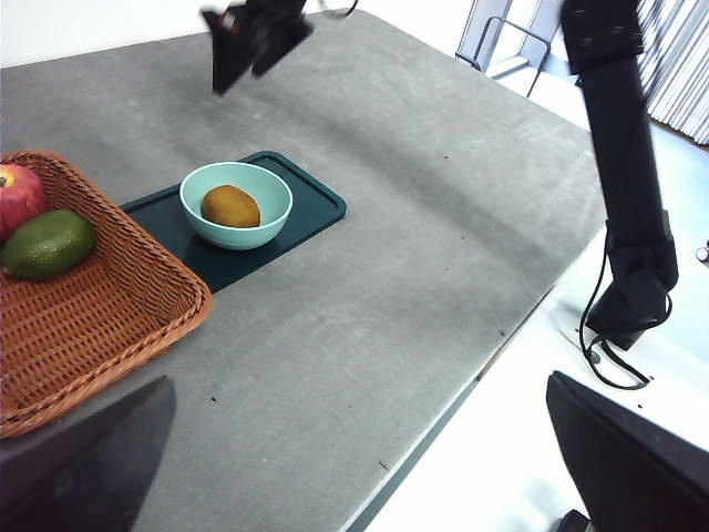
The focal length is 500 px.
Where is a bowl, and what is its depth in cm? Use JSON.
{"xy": [235, 236], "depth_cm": 53.9}
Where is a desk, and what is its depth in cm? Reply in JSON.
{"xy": [421, 255], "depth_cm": 63.8}
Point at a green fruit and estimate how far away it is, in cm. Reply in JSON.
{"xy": [48, 245], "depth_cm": 45.4}
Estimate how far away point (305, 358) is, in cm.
49.3
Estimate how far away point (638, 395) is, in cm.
54.4
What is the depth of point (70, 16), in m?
0.77
